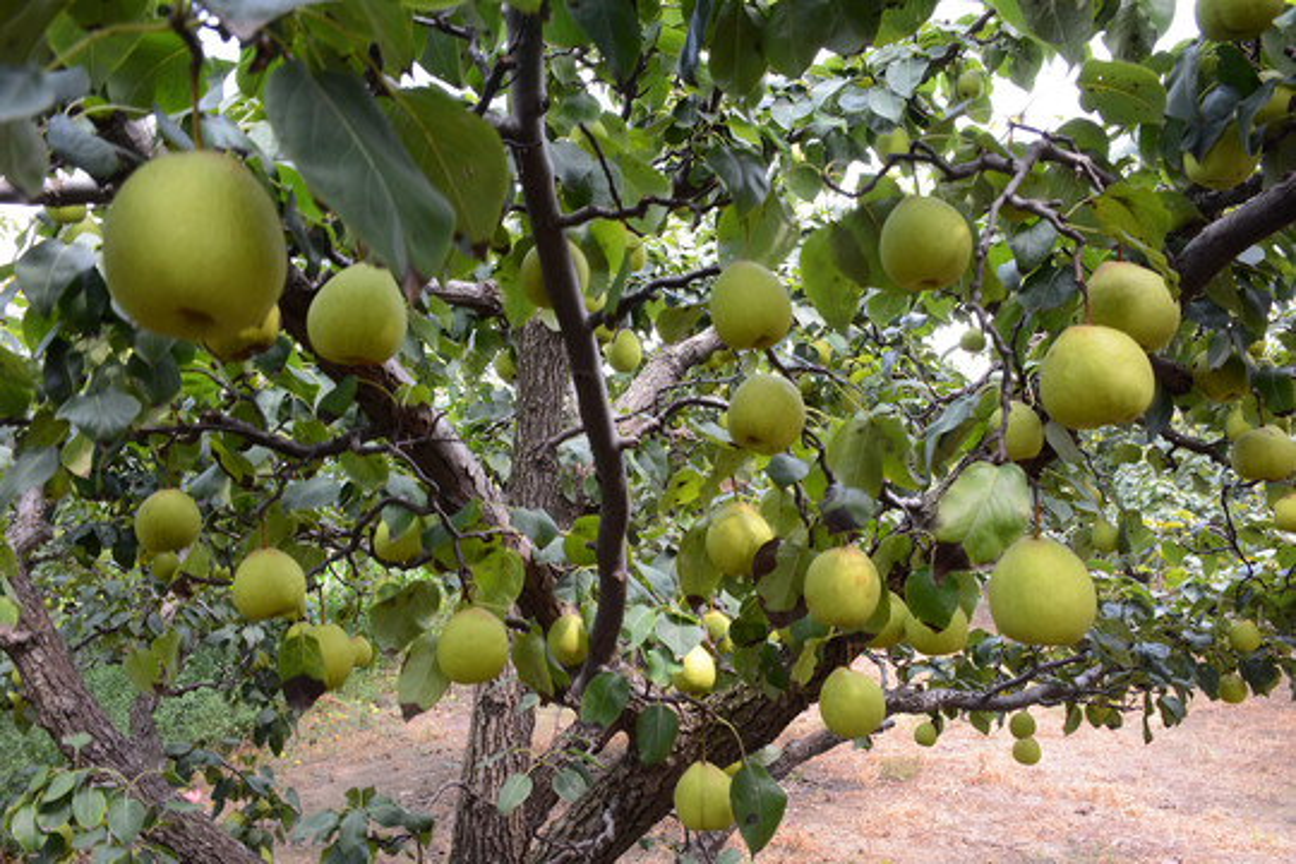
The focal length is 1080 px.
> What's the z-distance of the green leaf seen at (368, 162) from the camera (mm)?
roughly 432 millimeters
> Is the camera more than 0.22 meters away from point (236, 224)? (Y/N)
Y
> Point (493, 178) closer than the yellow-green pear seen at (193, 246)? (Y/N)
N
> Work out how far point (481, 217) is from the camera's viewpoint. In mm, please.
roughly 543 millimeters
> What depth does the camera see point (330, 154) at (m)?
roughly 0.423 meters
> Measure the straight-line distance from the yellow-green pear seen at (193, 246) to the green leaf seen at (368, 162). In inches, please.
roughly 3.4 inches
